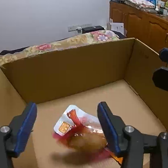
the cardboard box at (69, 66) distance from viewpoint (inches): 10.1
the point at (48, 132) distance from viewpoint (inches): 9.5
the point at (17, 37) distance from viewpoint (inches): 61.4
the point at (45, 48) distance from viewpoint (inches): 40.5
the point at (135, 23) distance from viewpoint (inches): 59.8
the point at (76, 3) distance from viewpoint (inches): 63.1
